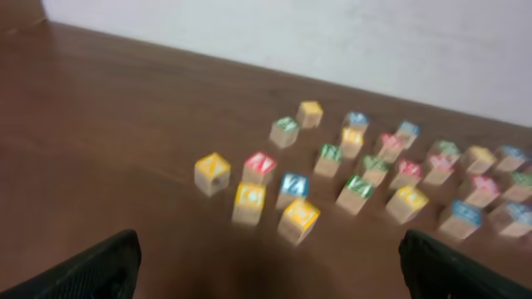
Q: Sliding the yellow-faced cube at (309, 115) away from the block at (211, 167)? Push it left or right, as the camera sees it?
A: Right
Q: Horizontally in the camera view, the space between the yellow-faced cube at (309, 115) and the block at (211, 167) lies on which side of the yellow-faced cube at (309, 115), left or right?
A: Left
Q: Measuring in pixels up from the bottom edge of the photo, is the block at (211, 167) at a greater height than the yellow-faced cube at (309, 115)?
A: No
